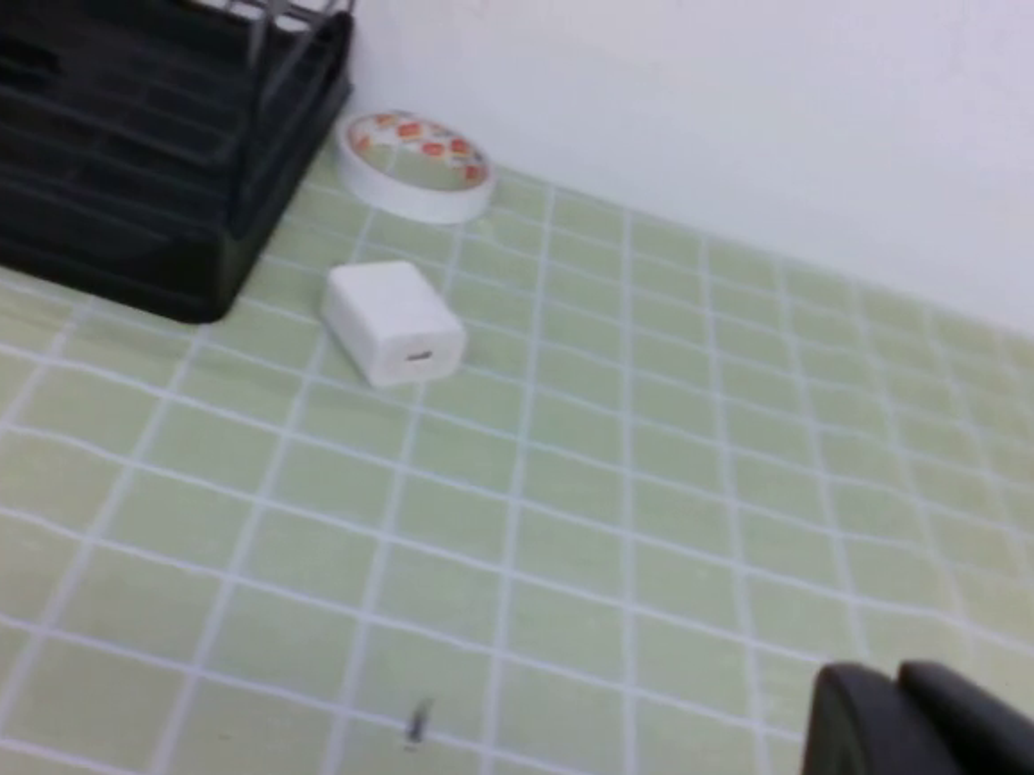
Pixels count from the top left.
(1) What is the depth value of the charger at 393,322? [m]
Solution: Around 0.483 m
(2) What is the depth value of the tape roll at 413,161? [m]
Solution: Around 0.661 m
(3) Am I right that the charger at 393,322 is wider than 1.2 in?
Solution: Yes
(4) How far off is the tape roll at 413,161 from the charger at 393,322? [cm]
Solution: Around 21.4 cm
